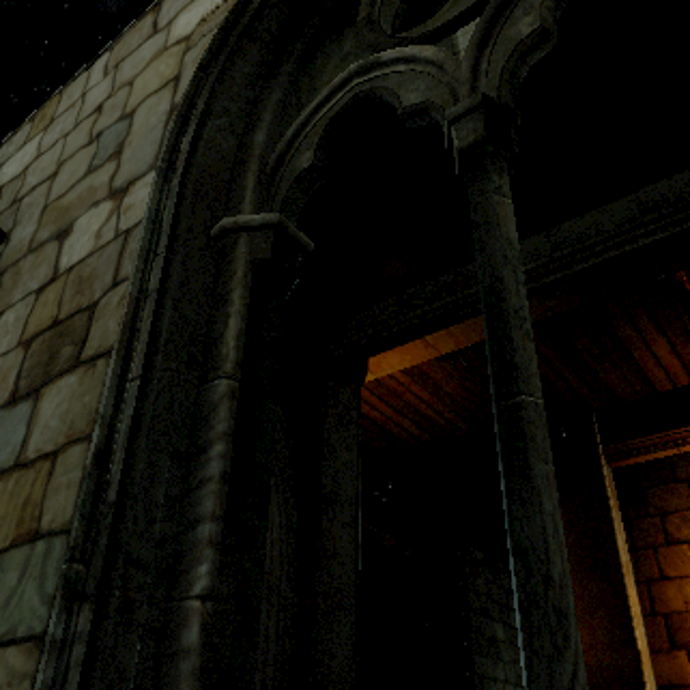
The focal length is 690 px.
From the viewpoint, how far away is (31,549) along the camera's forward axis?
2.39 meters

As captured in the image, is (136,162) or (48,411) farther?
(136,162)

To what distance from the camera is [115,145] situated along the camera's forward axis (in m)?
3.75

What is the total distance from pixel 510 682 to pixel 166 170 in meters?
12.5

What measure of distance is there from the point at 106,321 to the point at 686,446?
718cm

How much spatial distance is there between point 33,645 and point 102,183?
92.6 inches

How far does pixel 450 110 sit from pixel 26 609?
86.4 inches

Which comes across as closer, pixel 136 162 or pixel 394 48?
pixel 394 48

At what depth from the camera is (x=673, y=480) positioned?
7990 millimetres

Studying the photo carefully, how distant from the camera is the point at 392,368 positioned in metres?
6.96

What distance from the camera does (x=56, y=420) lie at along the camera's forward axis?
2692 mm

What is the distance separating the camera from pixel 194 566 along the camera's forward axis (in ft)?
6.76

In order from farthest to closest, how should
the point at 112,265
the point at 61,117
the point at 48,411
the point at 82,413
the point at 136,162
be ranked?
1. the point at 61,117
2. the point at 136,162
3. the point at 112,265
4. the point at 48,411
5. the point at 82,413

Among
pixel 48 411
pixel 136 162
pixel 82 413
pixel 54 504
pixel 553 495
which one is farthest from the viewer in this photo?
pixel 136 162

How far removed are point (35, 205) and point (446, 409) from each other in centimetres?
580

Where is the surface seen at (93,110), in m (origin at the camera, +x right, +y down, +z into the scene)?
(-1.58, -1.46, 4.31)

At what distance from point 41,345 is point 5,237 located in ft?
4.93

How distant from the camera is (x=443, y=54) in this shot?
265 cm

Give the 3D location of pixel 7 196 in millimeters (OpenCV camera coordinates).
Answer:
(-2296, -999, 4623)

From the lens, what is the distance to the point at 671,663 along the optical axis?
712 cm

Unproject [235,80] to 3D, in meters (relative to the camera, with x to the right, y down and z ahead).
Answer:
(-0.51, -1.21, 3.20)

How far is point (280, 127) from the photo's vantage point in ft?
10.6
